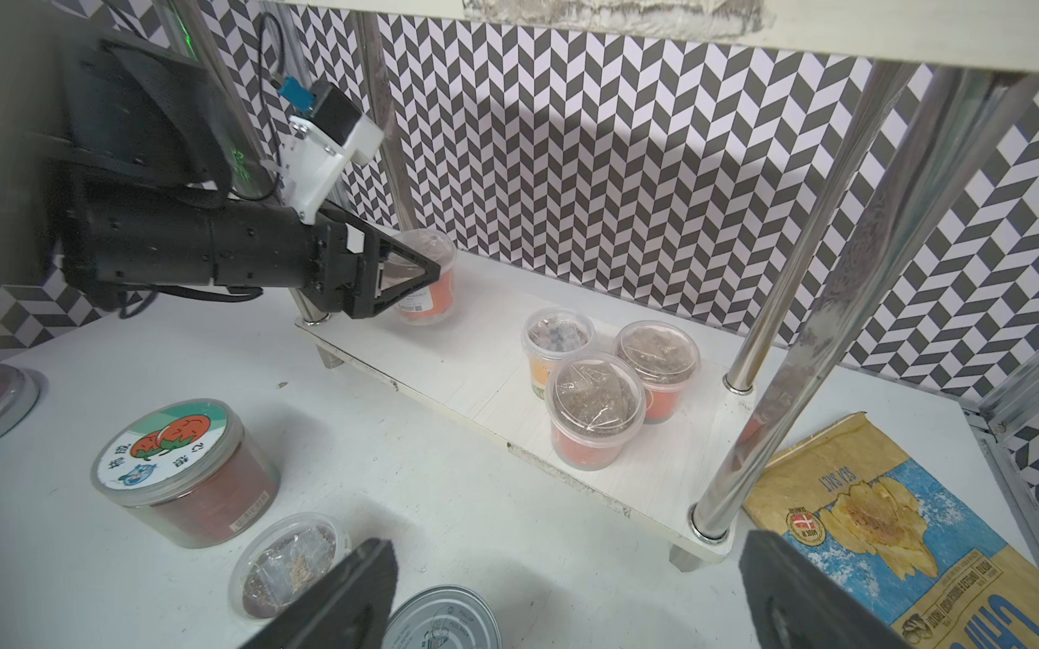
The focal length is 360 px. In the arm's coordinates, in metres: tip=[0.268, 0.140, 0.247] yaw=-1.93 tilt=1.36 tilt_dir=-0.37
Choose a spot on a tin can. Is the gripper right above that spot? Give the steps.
Tin can: at (445, 618)
Where the gripper would land: below the picture
Offset right in the picture ≈ -0.053 m
Offset up in the picture ≈ 0.026 m
Picture right, in the arm's axes = (cos(yaw), sin(yaw)) = (cos(-1.93), sin(-1.93)) = (-0.352, -0.936)
Picture up, in the arm's axes = (-sin(yaw), cos(yaw)) = (0.936, -0.352)
Move = offset right × picture right + offset up × picture up = -0.053 × (-0.352, -0.936) + 0.026 × (0.936, -0.352) = (0.043, 0.040) m
Goal = tip + move = (0.268, 0.140) + (0.043, 0.040) = (0.311, 0.180) m
Distance to move = √(0.043² + 0.040²) = 0.059 m
Lined up (within 0.02 m)? 0.059 ≥ 0.02, so no
